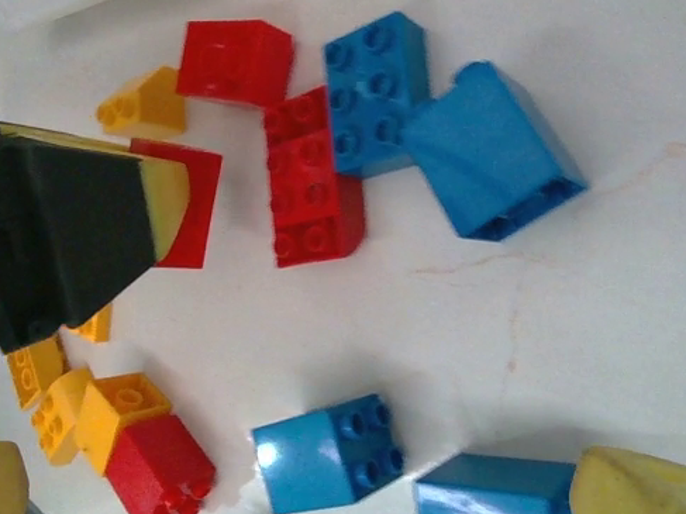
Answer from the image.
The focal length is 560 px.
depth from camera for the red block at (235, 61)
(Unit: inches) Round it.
Maybe 9 in.
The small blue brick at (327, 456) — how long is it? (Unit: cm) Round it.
I'd say 5 cm.
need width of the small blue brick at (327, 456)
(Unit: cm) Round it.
Maybe 3 cm.
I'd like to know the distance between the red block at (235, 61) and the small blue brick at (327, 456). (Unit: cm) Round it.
That's roughly 16 cm.
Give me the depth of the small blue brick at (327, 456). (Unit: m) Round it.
The camera is 0.18 m from the small blue brick at (327, 456).
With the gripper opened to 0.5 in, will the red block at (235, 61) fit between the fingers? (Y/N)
N.
